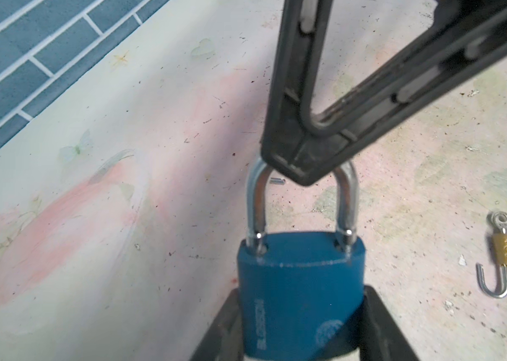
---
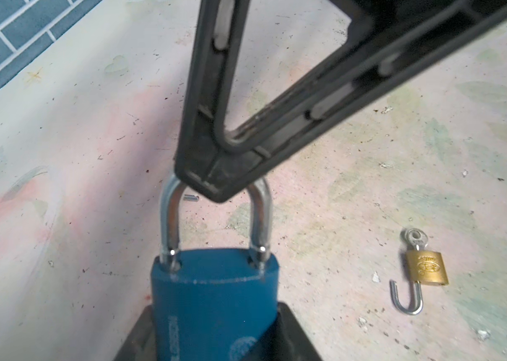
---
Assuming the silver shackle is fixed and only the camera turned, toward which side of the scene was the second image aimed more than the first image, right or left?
Right.
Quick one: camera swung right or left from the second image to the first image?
Left.
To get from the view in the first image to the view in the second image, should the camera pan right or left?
Right.
